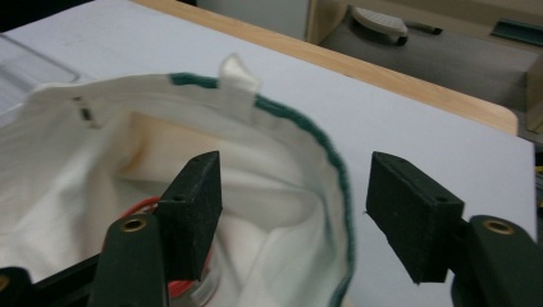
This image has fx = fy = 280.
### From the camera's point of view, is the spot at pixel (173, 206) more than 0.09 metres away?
No

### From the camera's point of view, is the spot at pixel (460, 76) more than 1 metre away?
Yes

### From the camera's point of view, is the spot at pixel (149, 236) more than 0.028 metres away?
Yes

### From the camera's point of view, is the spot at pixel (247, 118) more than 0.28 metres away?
No

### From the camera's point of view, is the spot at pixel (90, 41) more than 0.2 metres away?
Yes

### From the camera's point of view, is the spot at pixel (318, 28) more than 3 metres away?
No

